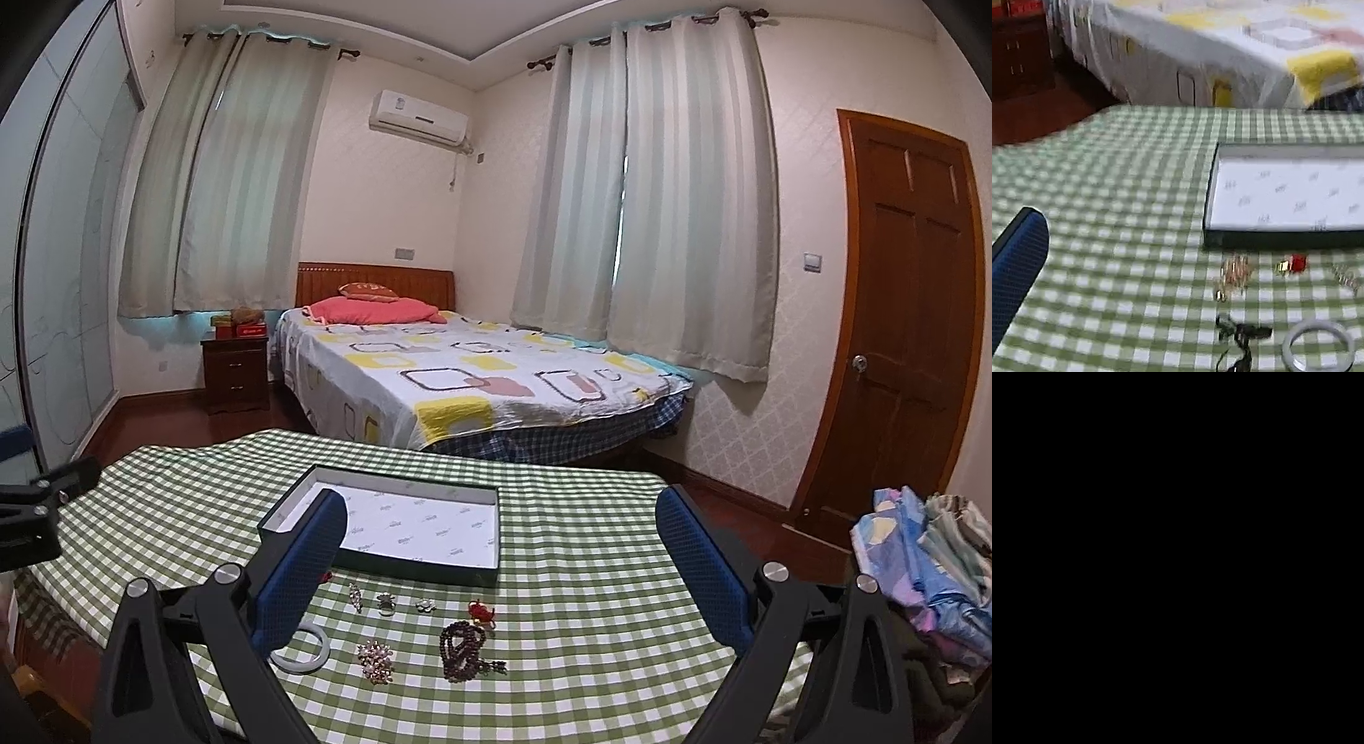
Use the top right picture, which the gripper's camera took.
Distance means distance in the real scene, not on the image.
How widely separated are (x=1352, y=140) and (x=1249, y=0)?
1044 millimetres

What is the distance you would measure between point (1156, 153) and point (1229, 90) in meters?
0.396

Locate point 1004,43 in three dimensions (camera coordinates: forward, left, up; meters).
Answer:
(2.038, 1.015, 0.759)

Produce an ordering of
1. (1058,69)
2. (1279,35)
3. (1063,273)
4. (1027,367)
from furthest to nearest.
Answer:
(1058,69)
(1279,35)
(1063,273)
(1027,367)

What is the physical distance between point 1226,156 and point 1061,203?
0.874 ft

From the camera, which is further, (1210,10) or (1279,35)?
(1210,10)

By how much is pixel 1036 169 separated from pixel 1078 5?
1.592 m

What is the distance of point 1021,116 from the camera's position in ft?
6.555

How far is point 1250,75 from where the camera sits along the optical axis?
2.950ft

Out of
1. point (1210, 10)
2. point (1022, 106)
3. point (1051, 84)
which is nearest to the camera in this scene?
point (1210, 10)

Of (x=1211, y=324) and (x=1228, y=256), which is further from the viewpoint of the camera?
(x=1228, y=256)

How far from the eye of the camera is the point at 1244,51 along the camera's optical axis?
90.0cm

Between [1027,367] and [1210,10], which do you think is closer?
[1027,367]

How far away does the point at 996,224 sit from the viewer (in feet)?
1.733

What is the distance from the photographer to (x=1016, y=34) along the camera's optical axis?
80.52 inches

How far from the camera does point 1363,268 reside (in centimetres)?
42.4

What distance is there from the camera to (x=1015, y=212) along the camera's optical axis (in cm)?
55.3

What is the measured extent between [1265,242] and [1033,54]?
6.899 ft

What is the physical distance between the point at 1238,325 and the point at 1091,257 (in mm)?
196

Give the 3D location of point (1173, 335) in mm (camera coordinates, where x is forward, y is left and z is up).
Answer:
(382, 7, -151)

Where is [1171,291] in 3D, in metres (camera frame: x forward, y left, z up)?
(0.431, 0.008, -0.117)

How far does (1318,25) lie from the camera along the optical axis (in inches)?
43.07

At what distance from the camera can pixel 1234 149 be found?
0.630 m
